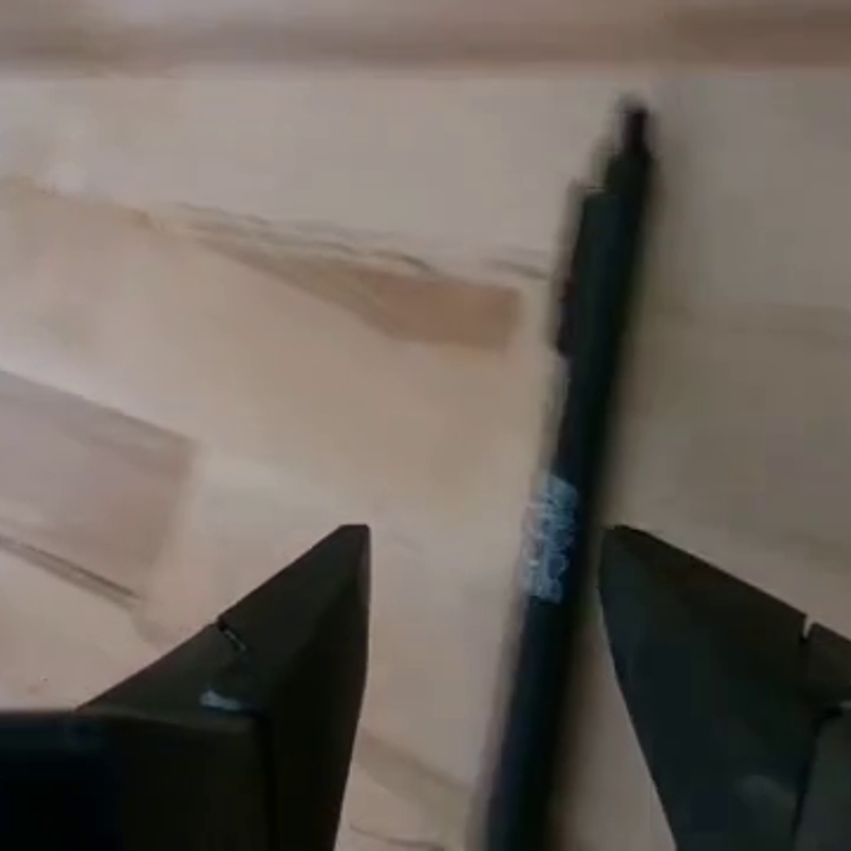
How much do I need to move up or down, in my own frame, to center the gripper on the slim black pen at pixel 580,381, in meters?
0.021 m up
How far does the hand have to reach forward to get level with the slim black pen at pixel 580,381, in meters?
0.022 m
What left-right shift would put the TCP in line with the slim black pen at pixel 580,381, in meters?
0.014 m to the right
